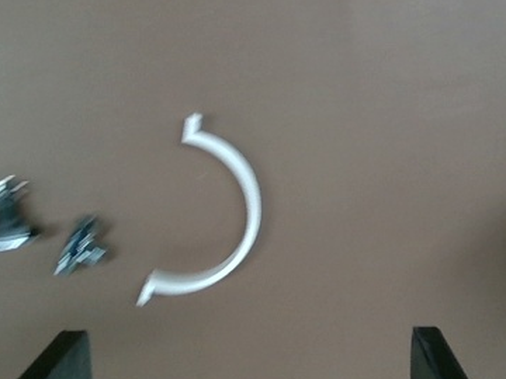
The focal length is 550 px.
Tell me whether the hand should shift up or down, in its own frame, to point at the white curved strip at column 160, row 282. down
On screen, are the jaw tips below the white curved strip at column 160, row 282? yes
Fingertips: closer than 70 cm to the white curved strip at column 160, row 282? yes
